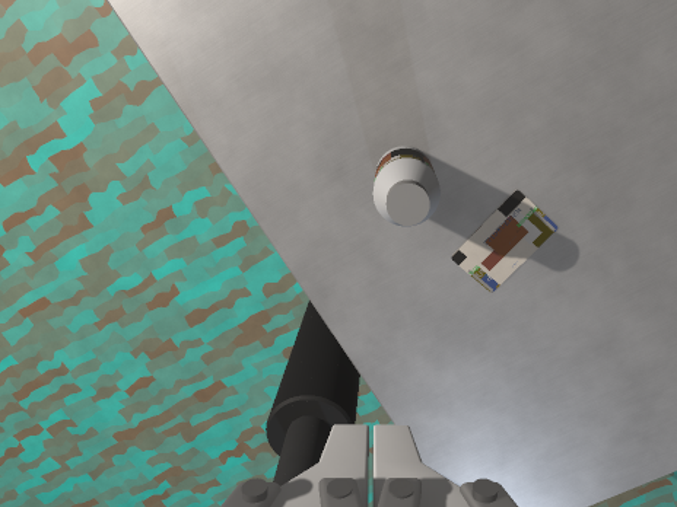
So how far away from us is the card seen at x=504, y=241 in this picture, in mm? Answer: The distance from the camera to the card seen at x=504, y=241 is 483 mm.
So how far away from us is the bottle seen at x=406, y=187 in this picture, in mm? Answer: The distance from the camera to the bottle seen at x=406, y=187 is 368 mm.
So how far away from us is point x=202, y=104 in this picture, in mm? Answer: The distance from the camera to point x=202, y=104 is 471 mm.
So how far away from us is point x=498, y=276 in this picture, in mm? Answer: The distance from the camera to point x=498, y=276 is 494 mm.
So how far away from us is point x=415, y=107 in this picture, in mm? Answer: The distance from the camera to point x=415, y=107 is 454 mm.
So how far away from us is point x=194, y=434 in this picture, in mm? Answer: The distance from the camera to point x=194, y=434 is 1343 mm.
